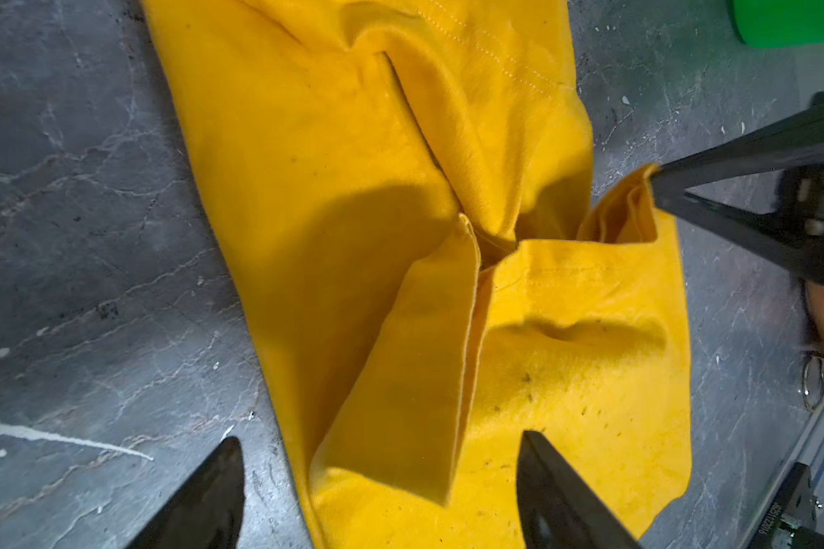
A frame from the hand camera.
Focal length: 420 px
Aligning the TCP with the cloth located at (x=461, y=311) requires a shift to the right.
